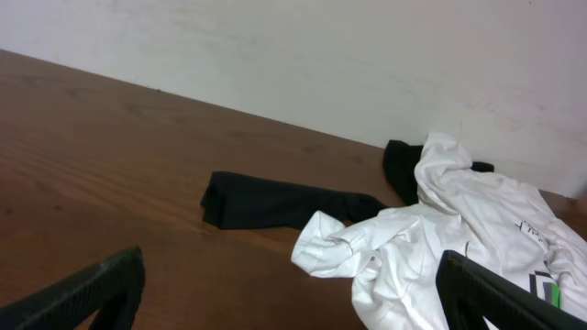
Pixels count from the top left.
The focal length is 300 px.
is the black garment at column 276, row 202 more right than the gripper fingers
no

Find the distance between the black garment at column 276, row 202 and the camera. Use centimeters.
36.0 cm

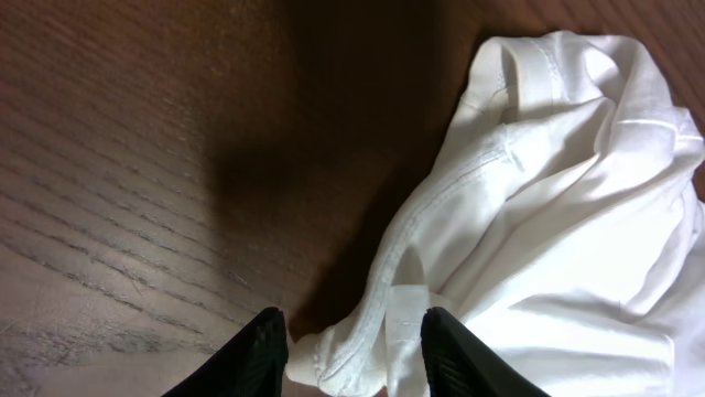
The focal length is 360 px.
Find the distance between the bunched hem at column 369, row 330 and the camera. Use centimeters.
12.1 cm

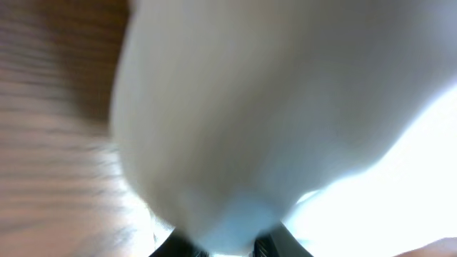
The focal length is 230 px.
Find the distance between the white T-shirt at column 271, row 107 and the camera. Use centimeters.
11.2 cm

